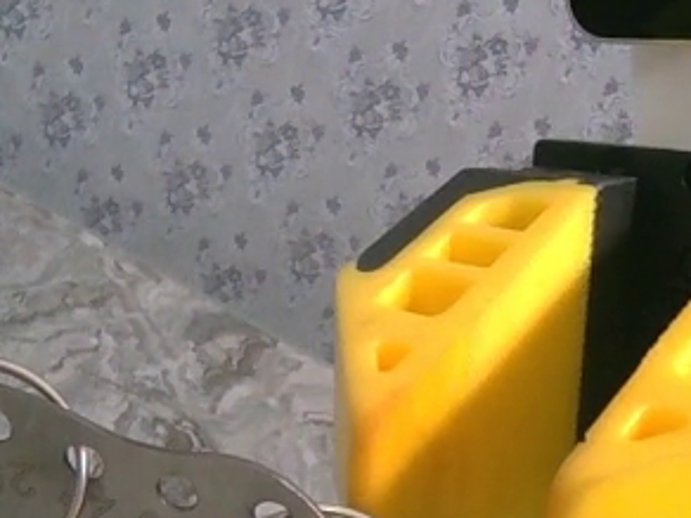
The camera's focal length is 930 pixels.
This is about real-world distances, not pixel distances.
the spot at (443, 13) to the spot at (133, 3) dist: 242 millimeters
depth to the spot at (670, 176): 151 millimeters
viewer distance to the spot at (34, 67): 794 millimeters
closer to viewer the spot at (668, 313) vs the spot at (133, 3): The spot at (668, 313)
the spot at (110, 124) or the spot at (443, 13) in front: The spot at (443, 13)
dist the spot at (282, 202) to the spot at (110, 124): 155 millimeters
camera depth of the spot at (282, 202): 749 millimeters
